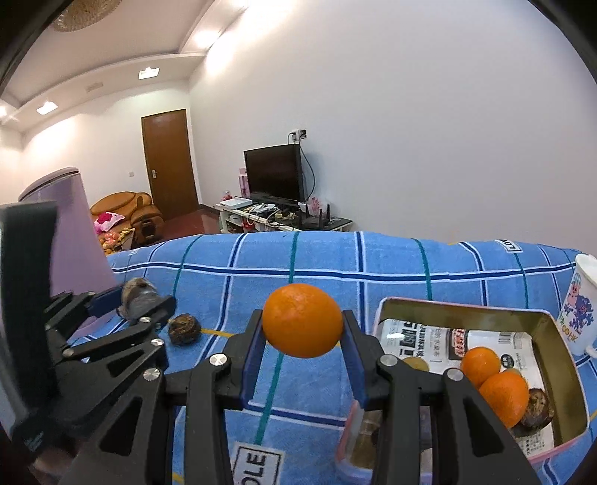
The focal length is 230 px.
**Question:** In this picture, how far from the camera is the surface at 372,347, in centimeters? Use a full sentence.
**Answer:** The surface at 372,347 lies at roughly 8.6 centimetres from the camera.

**Question:** The surface at 137,181 — depth, in centimeters? Use a full sentence.
**Answer:** In camera coordinates, the surface at 137,181 has a depth of 321.8 centimetres.

**Question:** What's the range from the camera to the surface at 349,135, in centimeters? Use a full sentence.
**Answer:** The surface at 349,135 has a depth from the camera of 130.7 centimetres.

**Question:** Which of the surface at 381,404 and the surface at 489,340 is at the front, depth-wise? Use a full sentence.
**Answer:** When the surface at 381,404 and the surface at 489,340 are compared by distance to the camera, the closer is the surface at 381,404.

**Question:** If you stretched a string from the surface at 372,347 straight to the surface at 349,135, how long would it be, in centimeters? Use a full sentence.
**Answer:** The distance of the surface at 372,347 from the surface at 349,135 is about 149.9 centimetres.

**Question:** How far into the scene is the surface at 382,145, counting from the camera, in centimeters? Use a full sentence.
**Answer:** From where the picture was taken, the surface at 382,145 is about 116.8 centimetres away.

**Question:** I'd like the distance from the camera to the surface at 387,127. Report lengths in centimeters. Use a full sentence.
**Answer:** The image puts the surface at 387,127 at a depth of 109.1 centimetres.

